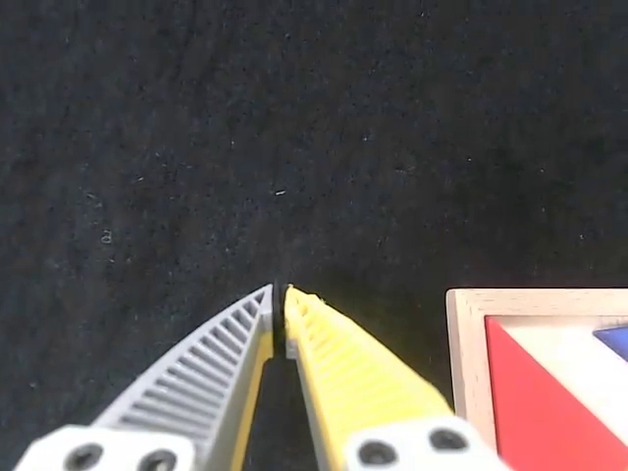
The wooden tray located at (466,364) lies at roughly 0.16 m from the camera.
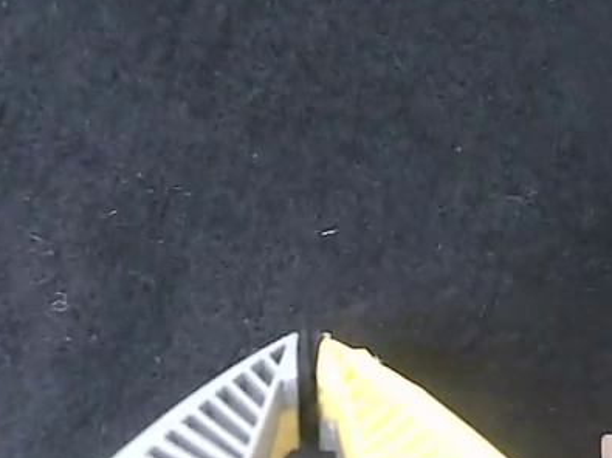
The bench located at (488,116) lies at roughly 0.19 m from the camera.
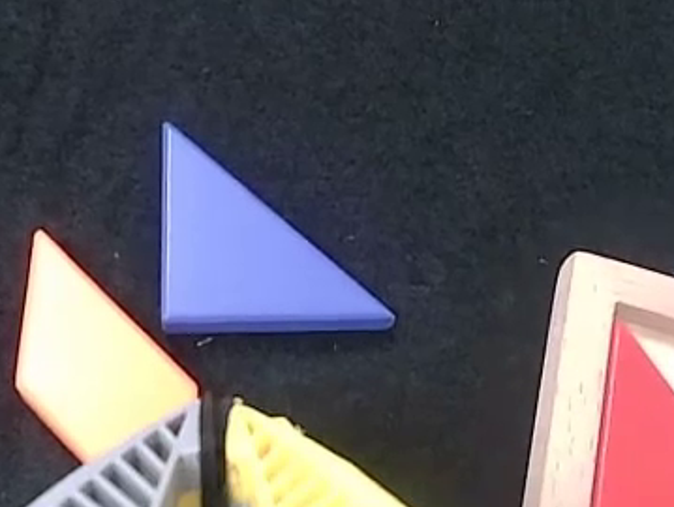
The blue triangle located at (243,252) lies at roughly 0.19 m from the camera.
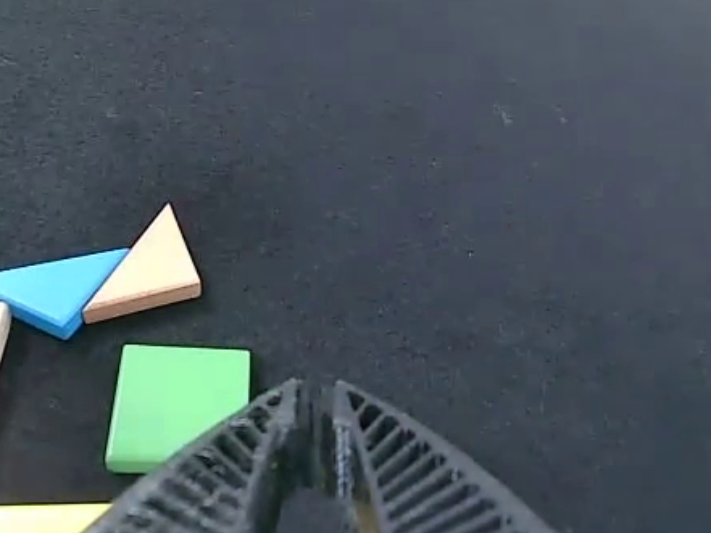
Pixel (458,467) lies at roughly 0.10 m from the camera.
